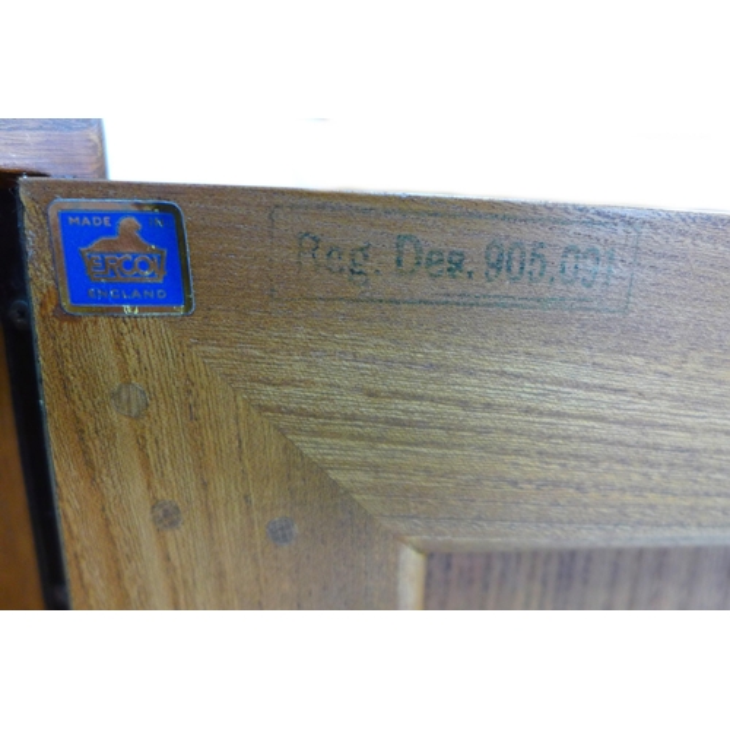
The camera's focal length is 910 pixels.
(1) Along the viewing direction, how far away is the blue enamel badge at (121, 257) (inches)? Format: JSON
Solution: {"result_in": 6.3}
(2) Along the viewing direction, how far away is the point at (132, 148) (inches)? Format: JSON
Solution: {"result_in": 7.5}
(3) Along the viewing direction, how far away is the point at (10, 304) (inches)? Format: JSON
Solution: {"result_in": 6.8}
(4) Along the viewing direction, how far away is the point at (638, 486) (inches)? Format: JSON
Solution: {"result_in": 7.2}
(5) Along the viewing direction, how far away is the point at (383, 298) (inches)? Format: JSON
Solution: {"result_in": 6.5}
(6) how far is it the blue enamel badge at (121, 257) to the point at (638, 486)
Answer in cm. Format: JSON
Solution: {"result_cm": 10.9}
